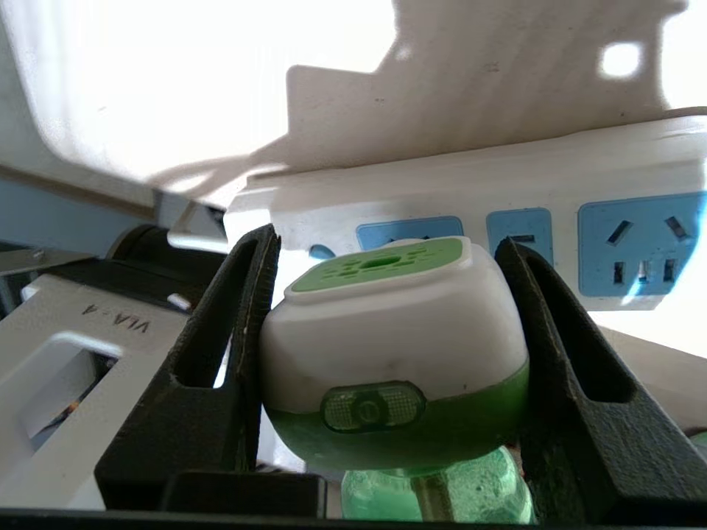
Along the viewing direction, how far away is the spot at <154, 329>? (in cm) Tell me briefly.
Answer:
Somewhere near 40.4 cm.
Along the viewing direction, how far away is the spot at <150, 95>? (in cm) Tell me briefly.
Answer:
Somewhere near 16.4 cm.
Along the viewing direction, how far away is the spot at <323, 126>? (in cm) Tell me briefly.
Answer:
Somewhere near 15.9 cm.
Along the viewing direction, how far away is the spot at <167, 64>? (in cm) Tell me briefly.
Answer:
Somewhere near 15.6 cm.
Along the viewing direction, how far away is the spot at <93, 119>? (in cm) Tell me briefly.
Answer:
Somewhere near 17.5 cm.
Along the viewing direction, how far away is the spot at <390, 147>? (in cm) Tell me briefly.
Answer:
Somewhere near 16.0 cm.
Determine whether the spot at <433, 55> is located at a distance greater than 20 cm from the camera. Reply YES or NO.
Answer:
NO
